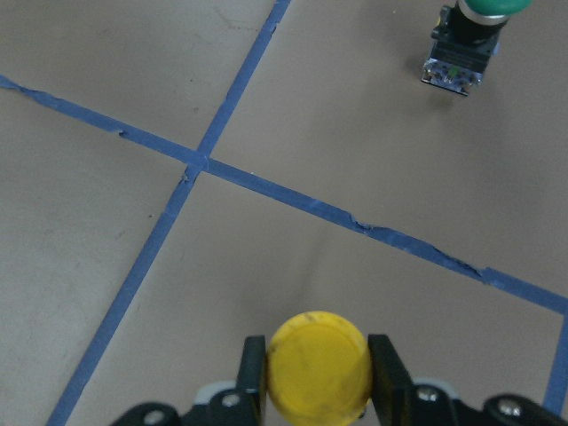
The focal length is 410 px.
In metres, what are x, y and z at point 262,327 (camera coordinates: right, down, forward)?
(-0.013, 0.066, 0.236)

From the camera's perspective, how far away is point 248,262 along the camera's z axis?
0.811ft

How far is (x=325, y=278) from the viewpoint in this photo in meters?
0.241

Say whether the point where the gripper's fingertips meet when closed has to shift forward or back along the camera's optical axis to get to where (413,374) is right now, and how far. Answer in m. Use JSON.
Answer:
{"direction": "forward", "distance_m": 0.063}

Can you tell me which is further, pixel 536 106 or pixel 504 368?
pixel 536 106

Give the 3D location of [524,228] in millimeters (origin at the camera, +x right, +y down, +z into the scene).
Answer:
(140, 9, 242)

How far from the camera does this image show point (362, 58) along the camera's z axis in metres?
0.283

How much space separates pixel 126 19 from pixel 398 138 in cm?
21.8

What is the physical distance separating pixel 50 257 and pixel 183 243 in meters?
0.085

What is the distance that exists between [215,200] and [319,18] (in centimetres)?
15.2

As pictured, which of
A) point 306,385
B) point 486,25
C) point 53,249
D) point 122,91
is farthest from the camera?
point 122,91

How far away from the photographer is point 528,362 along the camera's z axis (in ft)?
0.725

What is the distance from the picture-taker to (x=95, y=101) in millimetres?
288

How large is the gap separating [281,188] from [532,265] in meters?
0.153

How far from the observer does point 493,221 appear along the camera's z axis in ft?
0.802

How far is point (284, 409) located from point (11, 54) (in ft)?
1.054

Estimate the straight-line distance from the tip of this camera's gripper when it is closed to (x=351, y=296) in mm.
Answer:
82

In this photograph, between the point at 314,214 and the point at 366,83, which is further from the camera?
the point at 366,83

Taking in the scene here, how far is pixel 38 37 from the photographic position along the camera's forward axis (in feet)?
1.011

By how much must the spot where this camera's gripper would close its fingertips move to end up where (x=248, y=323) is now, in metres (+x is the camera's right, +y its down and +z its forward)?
(-0.033, 0.006, 0.077)

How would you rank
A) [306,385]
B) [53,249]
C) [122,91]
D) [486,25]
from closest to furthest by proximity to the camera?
1. [306,385]
2. [486,25]
3. [53,249]
4. [122,91]

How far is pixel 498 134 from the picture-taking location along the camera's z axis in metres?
0.260

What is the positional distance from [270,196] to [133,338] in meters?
0.116

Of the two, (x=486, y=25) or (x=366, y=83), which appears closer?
(x=486, y=25)

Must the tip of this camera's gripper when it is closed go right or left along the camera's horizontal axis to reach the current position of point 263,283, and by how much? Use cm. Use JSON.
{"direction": "left", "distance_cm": 2.5}

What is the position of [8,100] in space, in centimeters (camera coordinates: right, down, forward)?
(-19.8, -8.0, 29.4)

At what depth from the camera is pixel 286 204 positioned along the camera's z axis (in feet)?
0.841
